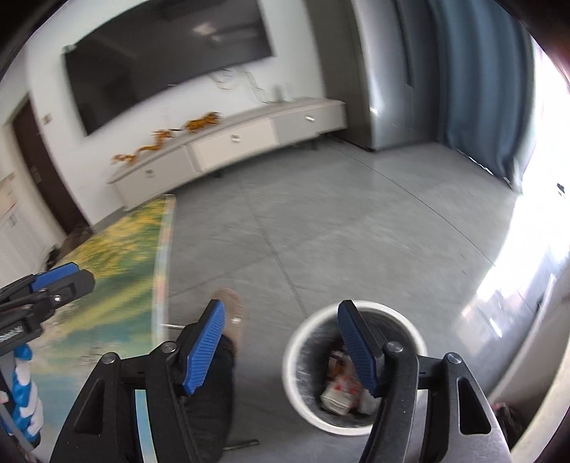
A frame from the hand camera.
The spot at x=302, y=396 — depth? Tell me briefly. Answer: Estimated at 30.2 centimeters.
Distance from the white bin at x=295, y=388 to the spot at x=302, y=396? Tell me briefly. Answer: About 2.0 centimeters.
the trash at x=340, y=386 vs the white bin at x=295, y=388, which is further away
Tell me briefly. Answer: That's the trash.
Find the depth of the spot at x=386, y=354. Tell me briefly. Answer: Roughly 7.0 centimeters.
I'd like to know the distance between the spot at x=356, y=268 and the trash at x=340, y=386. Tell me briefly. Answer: approx 47.0 centimeters
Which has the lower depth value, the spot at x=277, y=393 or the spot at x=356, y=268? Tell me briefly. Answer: The closer one is the spot at x=277, y=393.
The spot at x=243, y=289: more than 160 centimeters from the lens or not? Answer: No
